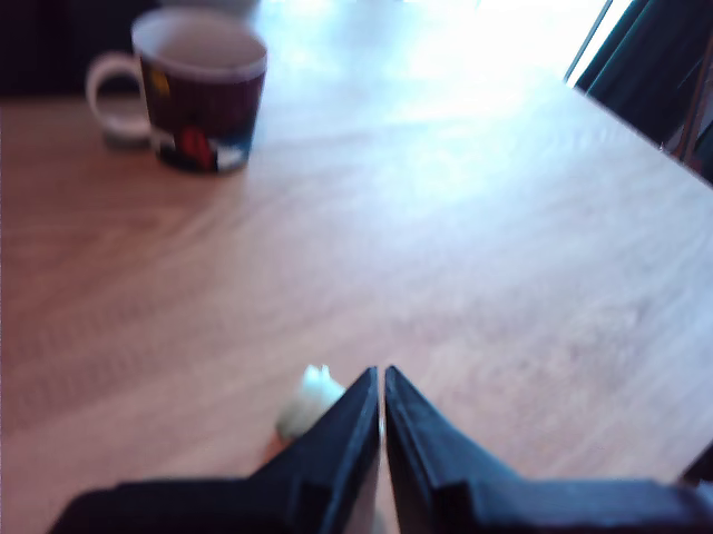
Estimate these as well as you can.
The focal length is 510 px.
The camera is separated from the spot at pixel 183,340 by 26 cm.
Comparing the spot at pixel 74,445 with the spot at pixel 507,435, the object at greater depth is the spot at pixel 507,435.
The spot at pixel 448,26 sits 66 cm from the camera.
The depth of the spot at pixel 464,89 is 54 cm.
The scene depth at the spot at pixel 319,119 is 43 cm.
